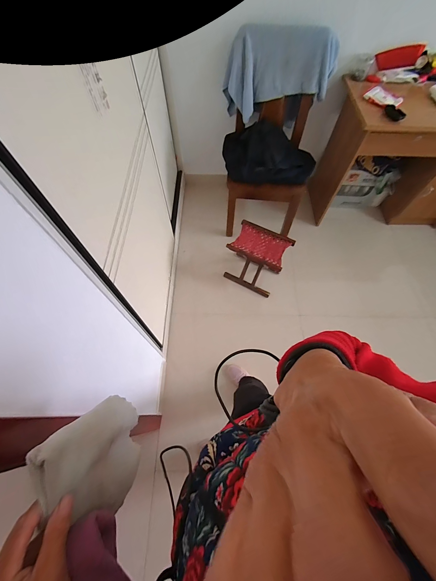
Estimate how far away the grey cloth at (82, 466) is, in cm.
32.8
